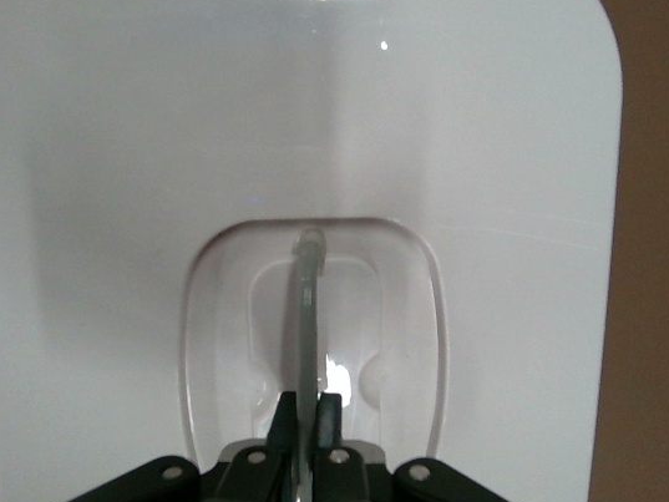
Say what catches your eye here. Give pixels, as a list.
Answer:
- thin clear handle (308, 325)

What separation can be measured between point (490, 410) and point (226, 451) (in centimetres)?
10.8

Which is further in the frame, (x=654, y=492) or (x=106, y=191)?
(x=654, y=492)

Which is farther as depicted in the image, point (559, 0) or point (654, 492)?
point (654, 492)

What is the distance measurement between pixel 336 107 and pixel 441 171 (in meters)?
0.043

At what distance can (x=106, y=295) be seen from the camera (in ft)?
0.557

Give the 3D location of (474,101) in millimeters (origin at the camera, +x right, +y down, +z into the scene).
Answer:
(49, -52, 168)

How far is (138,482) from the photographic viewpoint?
4.20 inches

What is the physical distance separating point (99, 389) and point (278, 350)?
6.5cm

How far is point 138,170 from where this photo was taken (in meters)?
0.164

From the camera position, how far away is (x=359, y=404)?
18.7 centimetres

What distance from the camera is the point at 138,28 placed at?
152 millimetres

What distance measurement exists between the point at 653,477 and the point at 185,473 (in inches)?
15.57

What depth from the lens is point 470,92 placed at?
0.549ft

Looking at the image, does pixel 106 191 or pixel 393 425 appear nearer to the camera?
pixel 106 191

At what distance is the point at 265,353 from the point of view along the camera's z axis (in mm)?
180

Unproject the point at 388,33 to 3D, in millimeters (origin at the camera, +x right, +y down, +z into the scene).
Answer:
(18, -73, 161)

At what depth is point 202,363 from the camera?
18.0 centimetres
